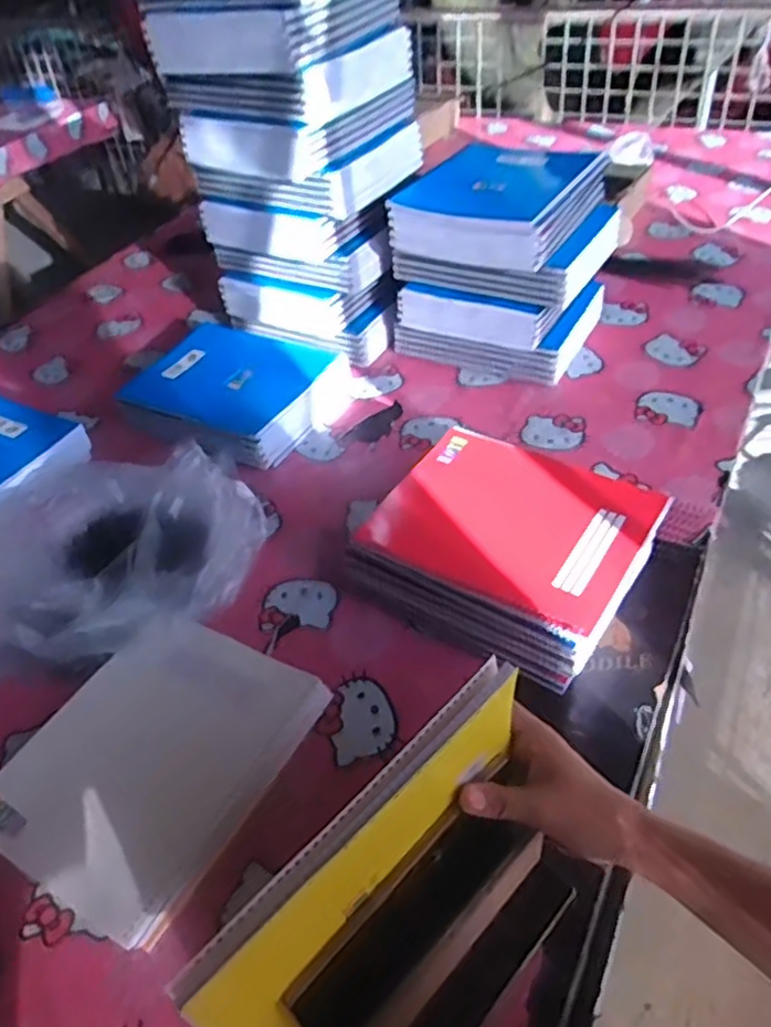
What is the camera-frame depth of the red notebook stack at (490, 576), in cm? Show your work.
Edge pixels: (388, 493), (619, 609)
Physical span across the view ≈ 26.4 cm
Apparent span = √((619 − 388)² + (609 − 493)²) = 258 px
Focal length ≈ 730 px
Distance = focal length × physical span / apparent span = 730 × 26.4 / 258 = 74.7 cm
